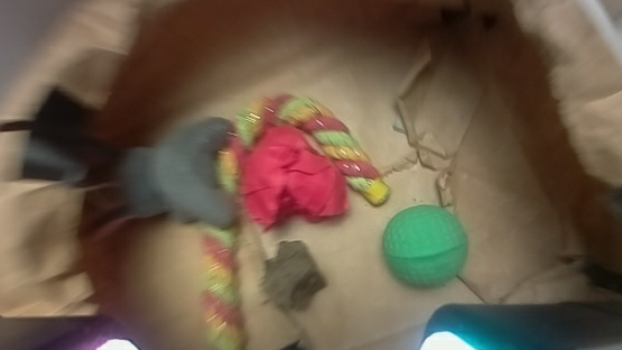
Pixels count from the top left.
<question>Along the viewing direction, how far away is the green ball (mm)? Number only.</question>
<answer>168</answer>
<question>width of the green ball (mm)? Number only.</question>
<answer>38</answer>
